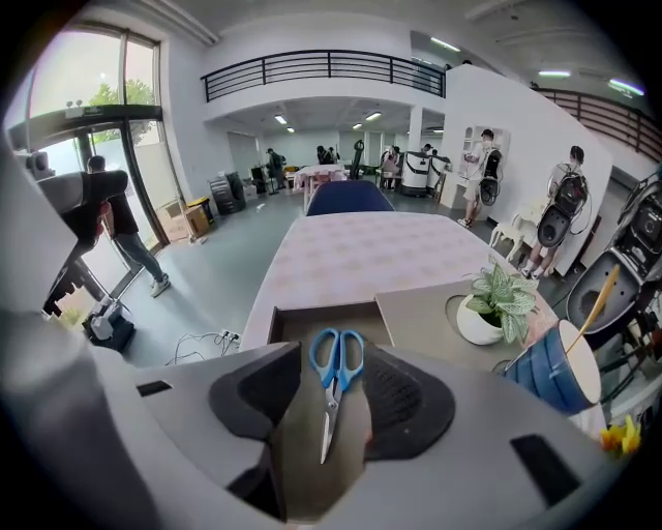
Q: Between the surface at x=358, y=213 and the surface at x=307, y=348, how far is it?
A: 49.1 cm
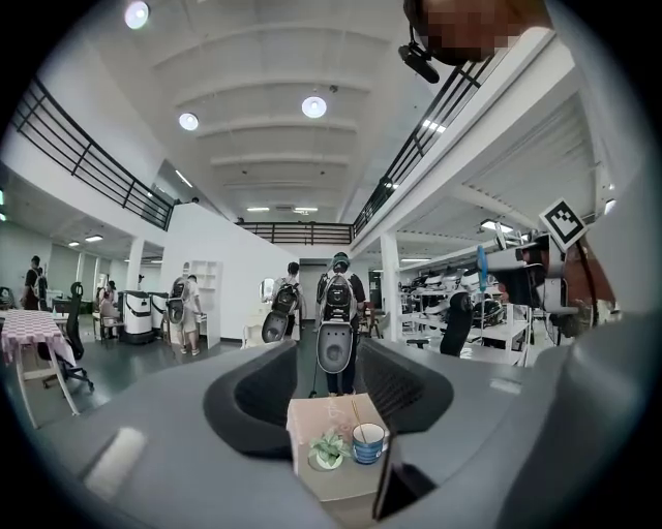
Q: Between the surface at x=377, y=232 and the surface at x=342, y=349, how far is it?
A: 262.1 cm
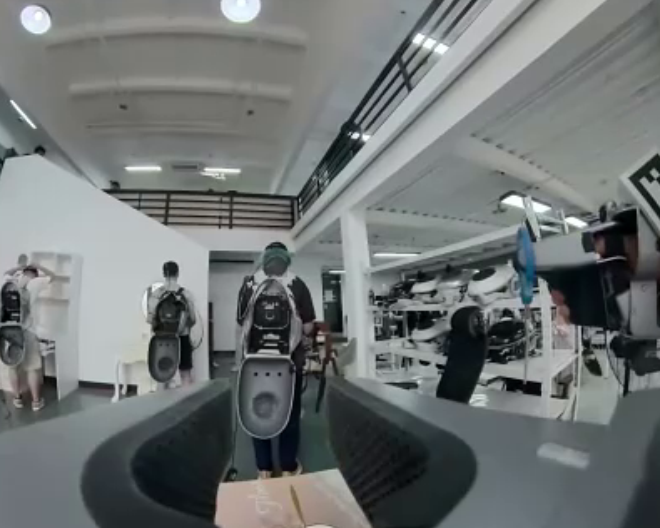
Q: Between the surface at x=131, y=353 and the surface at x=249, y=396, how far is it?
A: 218.2 cm
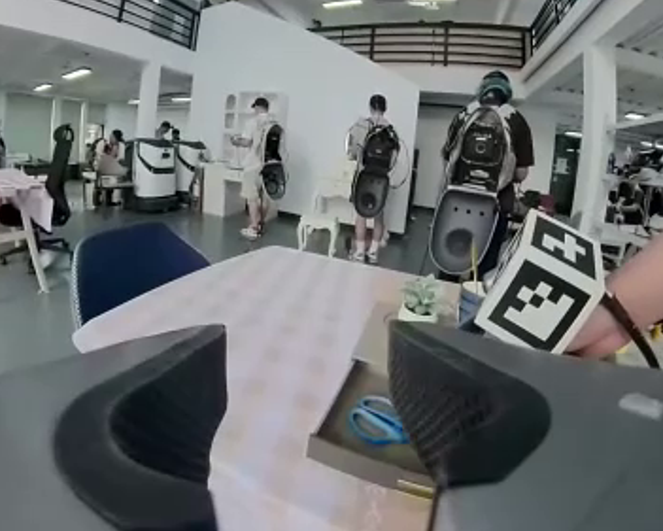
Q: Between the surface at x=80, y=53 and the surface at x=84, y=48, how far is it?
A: 34.3 cm
